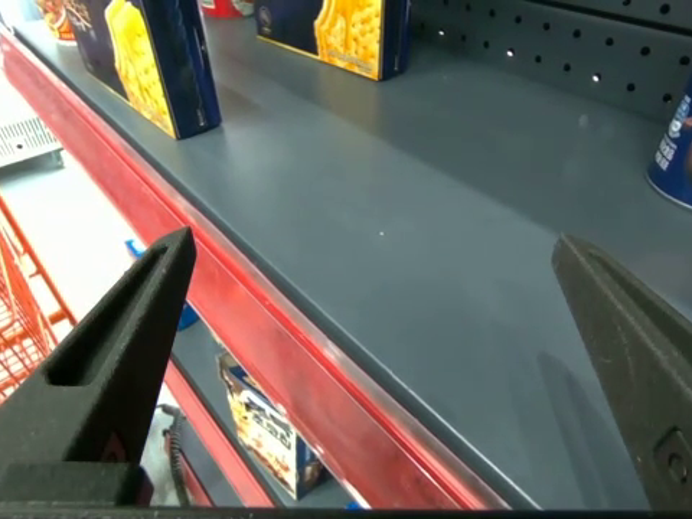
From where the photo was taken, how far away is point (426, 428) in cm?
14.8

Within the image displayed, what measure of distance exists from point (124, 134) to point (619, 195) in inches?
11.08

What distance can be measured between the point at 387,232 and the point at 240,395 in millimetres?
294

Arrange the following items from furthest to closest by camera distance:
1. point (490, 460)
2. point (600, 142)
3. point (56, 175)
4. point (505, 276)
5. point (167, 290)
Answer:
point (56, 175)
point (600, 142)
point (505, 276)
point (490, 460)
point (167, 290)

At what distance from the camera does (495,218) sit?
22.3 cm

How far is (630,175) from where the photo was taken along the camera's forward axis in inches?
9.84

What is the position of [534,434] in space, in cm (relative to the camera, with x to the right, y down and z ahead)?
(5.9, 5.5, 14.6)

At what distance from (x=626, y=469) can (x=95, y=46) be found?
0.35 m

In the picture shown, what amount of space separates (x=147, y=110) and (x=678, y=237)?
29.4 cm

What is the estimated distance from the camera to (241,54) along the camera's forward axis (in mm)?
375

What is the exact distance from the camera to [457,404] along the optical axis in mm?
153

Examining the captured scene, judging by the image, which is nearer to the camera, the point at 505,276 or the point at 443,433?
the point at 443,433

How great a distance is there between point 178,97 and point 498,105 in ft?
0.65

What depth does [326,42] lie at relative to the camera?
346 mm

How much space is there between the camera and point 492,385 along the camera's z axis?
6.24 inches

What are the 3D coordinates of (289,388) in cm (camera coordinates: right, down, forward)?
(-2.3, 5.2, 18.7)

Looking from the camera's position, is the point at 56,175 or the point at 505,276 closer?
the point at 505,276

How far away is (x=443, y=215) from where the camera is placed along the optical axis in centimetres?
22.4

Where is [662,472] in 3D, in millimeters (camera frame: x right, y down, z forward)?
(55, 37, 82)

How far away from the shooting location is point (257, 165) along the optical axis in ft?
0.84

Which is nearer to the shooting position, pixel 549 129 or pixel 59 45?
pixel 549 129

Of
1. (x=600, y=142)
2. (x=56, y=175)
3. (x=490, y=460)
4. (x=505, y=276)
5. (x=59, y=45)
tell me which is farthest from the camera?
(x=56, y=175)

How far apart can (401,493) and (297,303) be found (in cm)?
7.9
